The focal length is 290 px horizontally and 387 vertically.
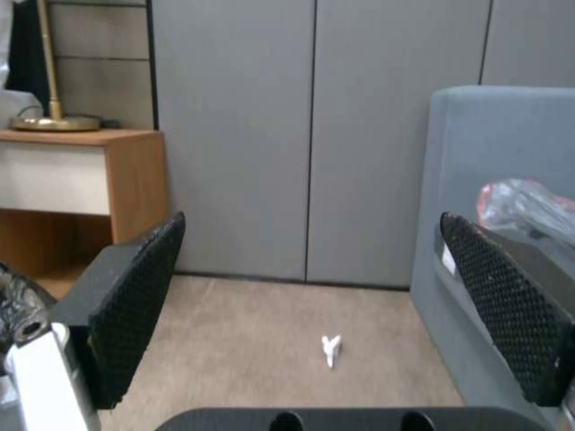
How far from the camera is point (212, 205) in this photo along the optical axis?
46.17 inches

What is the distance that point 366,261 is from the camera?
3.888ft

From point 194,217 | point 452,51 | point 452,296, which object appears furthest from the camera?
point 194,217

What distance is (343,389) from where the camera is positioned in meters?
0.751

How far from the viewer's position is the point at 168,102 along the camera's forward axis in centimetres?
108.3

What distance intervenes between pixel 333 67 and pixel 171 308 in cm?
85.0

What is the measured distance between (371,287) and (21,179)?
1.213m

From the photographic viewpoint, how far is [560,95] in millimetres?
827

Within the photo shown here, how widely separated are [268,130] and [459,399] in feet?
2.793

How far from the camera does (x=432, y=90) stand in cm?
99.3

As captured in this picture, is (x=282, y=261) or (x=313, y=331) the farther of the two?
(x=282, y=261)

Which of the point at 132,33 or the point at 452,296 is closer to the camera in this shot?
the point at 452,296

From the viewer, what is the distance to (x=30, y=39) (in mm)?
1014

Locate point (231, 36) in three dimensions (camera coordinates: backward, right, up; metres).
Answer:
(-1.008, -0.197, 0.464)

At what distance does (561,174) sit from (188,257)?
51.26 inches

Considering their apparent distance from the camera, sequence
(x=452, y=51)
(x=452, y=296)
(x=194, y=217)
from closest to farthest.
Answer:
(x=452, y=296) < (x=452, y=51) < (x=194, y=217)

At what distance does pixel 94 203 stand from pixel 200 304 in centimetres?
42.8

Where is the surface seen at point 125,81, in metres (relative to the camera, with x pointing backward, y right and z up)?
(-1.074, -0.603, 0.372)

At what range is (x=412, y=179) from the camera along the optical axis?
1081 mm

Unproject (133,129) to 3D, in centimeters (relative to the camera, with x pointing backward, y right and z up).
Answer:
(-111.6, -59.5, 24.8)

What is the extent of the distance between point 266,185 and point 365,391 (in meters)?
0.641

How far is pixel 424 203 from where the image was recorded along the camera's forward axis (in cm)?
98.2

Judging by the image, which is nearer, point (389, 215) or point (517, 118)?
point (517, 118)
